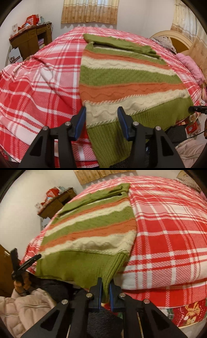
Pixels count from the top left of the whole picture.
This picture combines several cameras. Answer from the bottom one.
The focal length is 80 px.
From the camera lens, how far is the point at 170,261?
3.38 inches

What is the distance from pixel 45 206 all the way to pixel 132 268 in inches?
79.53

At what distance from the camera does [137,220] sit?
138mm

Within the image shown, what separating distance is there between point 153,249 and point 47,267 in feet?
0.932

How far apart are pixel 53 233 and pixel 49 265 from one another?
0.563 feet

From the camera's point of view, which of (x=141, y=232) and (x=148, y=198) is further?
(x=148, y=198)

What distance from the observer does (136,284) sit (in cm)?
10.6

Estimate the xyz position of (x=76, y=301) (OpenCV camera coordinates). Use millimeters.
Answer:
(-29, 43, 70)

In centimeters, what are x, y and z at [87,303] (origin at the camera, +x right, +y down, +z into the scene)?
(-1.6, 4.2, 6.5)

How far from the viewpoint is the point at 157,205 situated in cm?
14.2

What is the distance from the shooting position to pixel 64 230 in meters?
0.249

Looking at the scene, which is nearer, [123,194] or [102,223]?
[102,223]

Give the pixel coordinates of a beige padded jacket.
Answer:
[26, 309]

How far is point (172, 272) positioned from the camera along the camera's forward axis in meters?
0.081

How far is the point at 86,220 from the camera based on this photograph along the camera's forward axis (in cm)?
21.8

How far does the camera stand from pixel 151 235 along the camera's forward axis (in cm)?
11.5

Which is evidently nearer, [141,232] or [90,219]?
[141,232]

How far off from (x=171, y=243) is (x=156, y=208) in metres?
0.116
